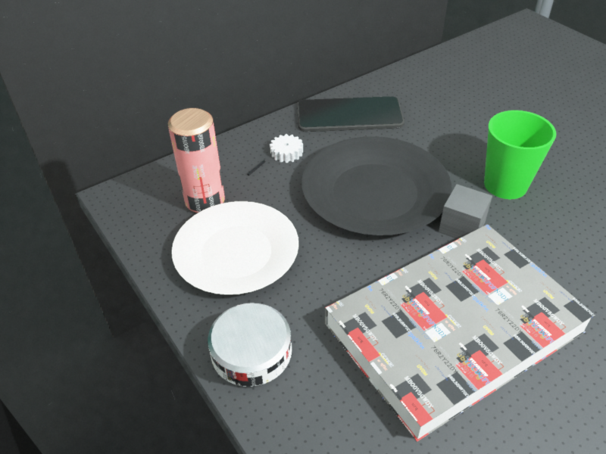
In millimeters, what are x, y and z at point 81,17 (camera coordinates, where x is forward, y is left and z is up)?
(903, 334, 316)

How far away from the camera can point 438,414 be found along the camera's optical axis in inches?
21.69

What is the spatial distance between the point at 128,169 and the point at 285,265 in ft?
1.768

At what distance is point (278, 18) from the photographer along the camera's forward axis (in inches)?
43.89

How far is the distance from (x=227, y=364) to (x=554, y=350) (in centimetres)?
34.1

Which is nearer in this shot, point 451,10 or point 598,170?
point 598,170

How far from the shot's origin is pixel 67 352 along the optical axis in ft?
4.421

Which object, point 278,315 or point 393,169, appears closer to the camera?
point 278,315

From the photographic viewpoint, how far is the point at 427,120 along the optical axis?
92.4cm

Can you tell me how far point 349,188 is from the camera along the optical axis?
2.665 ft

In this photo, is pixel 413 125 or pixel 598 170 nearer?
pixel 598 170

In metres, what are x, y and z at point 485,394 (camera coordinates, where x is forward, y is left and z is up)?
(0.596, -0.182, -0.167)

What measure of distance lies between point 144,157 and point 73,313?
0.513 meters

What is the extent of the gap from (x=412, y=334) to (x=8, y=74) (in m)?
0.702

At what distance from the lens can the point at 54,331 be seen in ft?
4.556

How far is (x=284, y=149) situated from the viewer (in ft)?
2.811

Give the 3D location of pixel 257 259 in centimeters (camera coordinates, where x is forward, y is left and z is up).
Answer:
(72.5, 5.5, -3.9)

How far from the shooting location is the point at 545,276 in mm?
663

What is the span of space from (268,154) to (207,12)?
321 mm

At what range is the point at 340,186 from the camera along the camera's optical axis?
0.815 metres

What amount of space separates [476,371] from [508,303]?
0.319ft

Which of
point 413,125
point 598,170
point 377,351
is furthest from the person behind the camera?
point 413,125

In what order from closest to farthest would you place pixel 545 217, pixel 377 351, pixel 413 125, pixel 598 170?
pixel 377 351 < pixel 545 217 < pixel 598 170 < pixel 413 125
